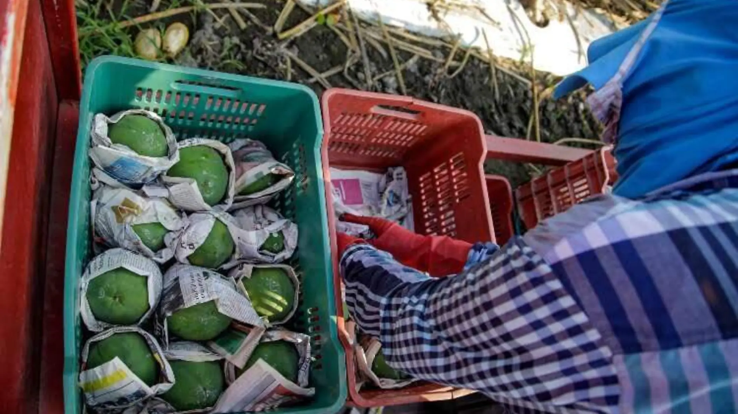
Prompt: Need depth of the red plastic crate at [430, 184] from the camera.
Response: 77.8 inches

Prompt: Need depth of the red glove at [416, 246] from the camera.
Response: 66.5 inches

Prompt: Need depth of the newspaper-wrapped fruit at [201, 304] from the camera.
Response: 60.8 inches

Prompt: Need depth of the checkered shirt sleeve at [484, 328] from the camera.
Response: 47.8 inches

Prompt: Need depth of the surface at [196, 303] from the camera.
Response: 60.3 inches

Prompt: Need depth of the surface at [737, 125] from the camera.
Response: 46.5 inches

